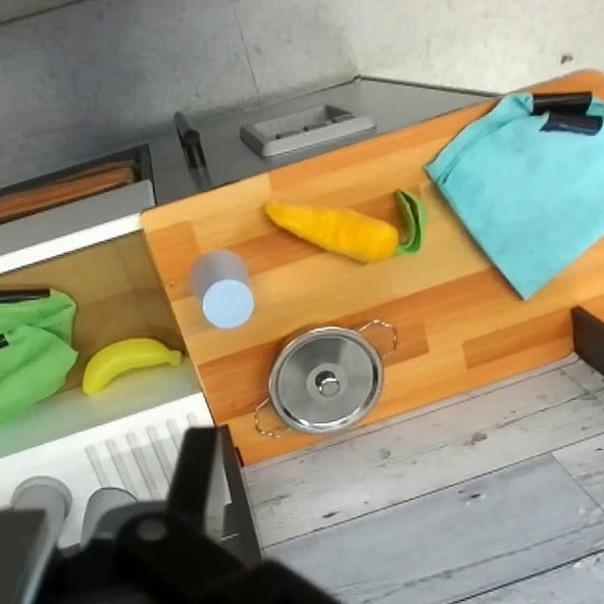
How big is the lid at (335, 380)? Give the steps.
Actual size ≈ 9.8 cm
Edge pixels: (270, 380), (382, 380)
Size in pixels = 382 − 270 = 112 px
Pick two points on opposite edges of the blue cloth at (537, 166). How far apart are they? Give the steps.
Actual size ≈ 14.2 cm
Edge pixels: (492, 111), (597, 239)
Size in pixels = √((597 − 492)² + (239 − 111)²) = 166 px
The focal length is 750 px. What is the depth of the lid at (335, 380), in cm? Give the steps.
Depth = focal length × actual size ÷ size in pixels = 750 × 9.8 ÷ 112 = 65.6 cm
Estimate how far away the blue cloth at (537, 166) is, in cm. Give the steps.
Depth = focal length × actual size ÷ size in pixels = 750 × 14.2 ÷ 166 = 64.2 cm
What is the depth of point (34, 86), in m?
1.04
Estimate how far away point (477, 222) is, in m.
0.61
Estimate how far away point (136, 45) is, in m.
1.04
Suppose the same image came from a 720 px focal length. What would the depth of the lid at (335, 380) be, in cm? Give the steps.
Depth = focal length × actual size ÷ size in pixels = 720 × 9.8 ÷ 112 = 63.0 cm
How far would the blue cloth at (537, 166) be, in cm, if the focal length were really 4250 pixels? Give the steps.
Depth = focal length × actual size ÷ size in pixels = 4250 × 14.2 ÷ 166 = 363.6 cm
